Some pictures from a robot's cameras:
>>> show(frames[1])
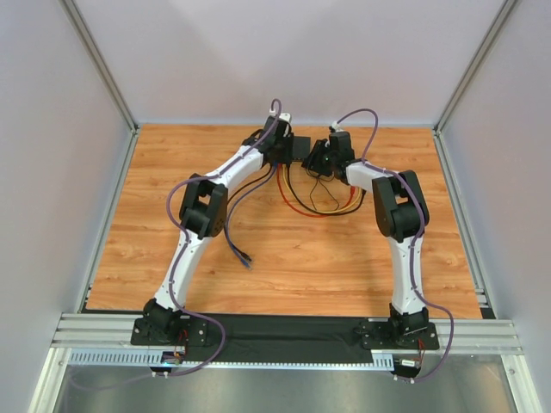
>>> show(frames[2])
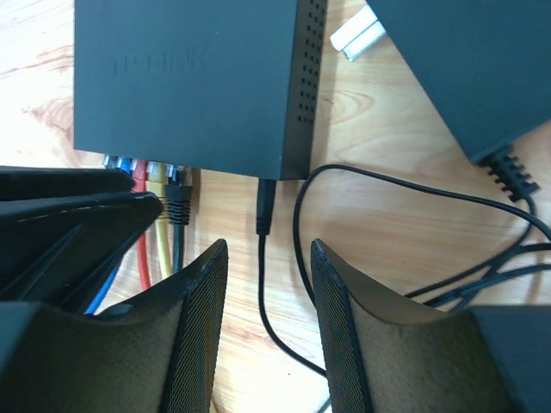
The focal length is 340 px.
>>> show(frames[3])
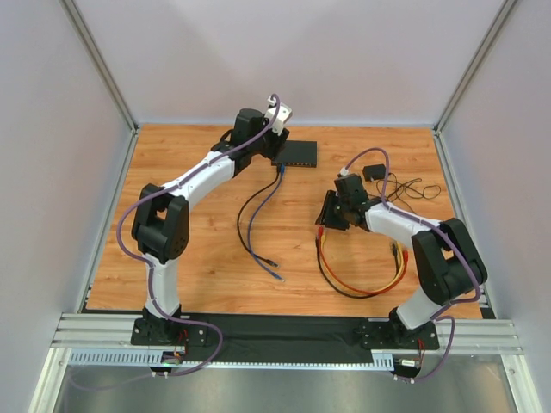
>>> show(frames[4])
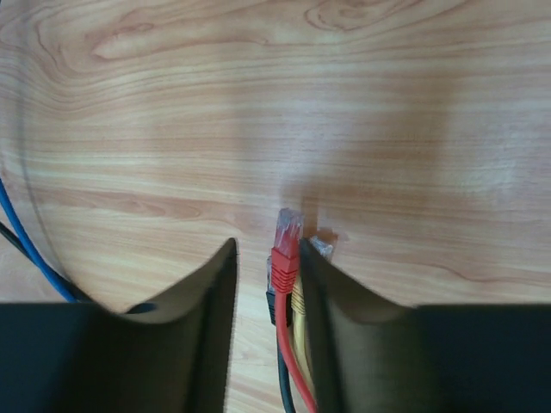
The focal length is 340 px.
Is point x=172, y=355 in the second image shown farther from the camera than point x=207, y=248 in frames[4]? No
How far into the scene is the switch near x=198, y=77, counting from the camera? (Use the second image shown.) 14.9 cm
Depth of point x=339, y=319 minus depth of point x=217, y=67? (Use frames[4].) -8.8 cm
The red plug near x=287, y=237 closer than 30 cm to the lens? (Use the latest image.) Yes
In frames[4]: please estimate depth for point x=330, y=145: 14.8 cm
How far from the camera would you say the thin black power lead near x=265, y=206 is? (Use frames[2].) 14.6 cm
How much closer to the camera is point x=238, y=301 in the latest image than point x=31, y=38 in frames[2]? 7.7 cm
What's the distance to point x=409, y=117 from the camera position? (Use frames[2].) 12.5 cm
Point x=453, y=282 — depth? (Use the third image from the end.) 12.1 cm
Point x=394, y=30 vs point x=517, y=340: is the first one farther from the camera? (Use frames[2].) Yes
